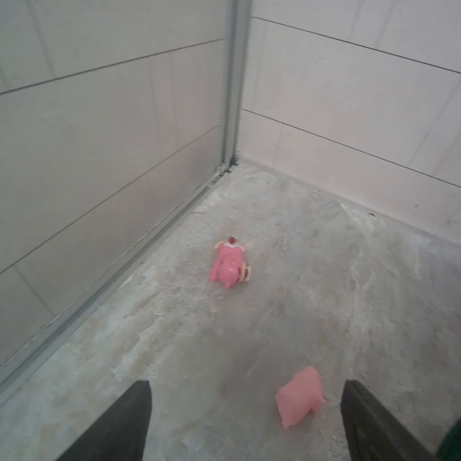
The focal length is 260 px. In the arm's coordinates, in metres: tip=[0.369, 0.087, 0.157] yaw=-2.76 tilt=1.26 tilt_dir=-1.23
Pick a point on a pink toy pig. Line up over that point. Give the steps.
Pink toy pig: pixel (228, 266)
Where the gripper would land: (221, 453)
Error right in the image ≈ -0.006 m (measured parallel to the ground, though from here the point appears right of the landing spot)
Error up in the image ≈ 0.160 m
Image right, in the arm's axes = (cos(yaw), sin(yaw)) = (cos(-2.76), sin(-2.76)) = (-0.928, -0.372)
Image up, in the arm's axes = (-sin(yaw), cos(yaw)) = (0.372, -0.928)
Move = error right · image right + error up · image up = -0.006 · (-0.928, -0.372) + 0.160 · (0.372, -0.928) = (0.065, -0.146) m
Target = tip + move = (0.369, 0.087) + (0.065, -0.146) = (0.434, -0.059) m
Length of the move = √(0.065² + (-0.146)²) = 0.160 m
Already lined up (within 0.02 m)? 0.160 ≥ 0.02, so no
